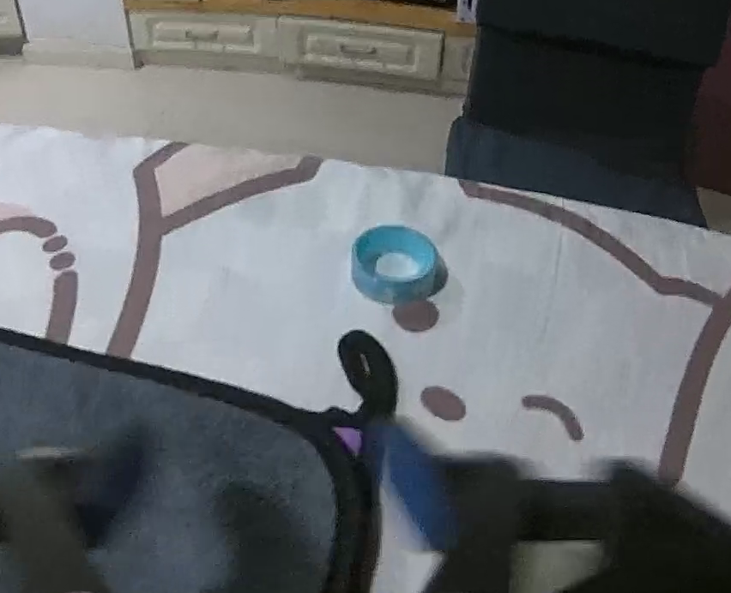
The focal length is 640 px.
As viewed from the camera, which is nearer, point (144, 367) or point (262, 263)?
point (144, 367)

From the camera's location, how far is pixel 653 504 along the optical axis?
80 millimetres

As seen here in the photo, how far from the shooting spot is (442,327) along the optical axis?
267 millimetres

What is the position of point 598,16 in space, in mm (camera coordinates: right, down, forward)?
(342, -387, 800)

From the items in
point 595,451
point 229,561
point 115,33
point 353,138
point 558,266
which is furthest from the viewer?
point 115,33

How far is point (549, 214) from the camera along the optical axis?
322 millimetres

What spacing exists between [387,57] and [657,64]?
1092 mm

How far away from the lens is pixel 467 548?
7.1 centimetres

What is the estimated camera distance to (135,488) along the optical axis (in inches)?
7.81

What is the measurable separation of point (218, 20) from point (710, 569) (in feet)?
6.552

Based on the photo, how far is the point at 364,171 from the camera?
33.5cm

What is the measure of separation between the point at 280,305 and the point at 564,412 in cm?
12.6

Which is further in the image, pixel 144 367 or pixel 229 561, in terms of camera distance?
pixel 144 367

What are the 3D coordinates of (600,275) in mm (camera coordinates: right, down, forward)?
(114, -10, 295)

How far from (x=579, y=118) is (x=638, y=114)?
3.86 inches

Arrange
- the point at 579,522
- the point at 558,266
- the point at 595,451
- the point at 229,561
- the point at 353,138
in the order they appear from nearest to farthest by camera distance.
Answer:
1. the point at 579,522
2. the point at 229,561
3. the point at 595,451
4. the point at 558,266
5. the point at 353,138

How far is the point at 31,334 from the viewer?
242 millimetres

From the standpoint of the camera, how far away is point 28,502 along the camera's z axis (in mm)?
71

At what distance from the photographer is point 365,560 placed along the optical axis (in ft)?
0.634

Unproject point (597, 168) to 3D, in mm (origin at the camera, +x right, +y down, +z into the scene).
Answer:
(355, -189, 908)

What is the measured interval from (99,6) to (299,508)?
2.063m

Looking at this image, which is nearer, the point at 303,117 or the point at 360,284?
the point at 360,284

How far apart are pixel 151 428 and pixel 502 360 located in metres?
0.140
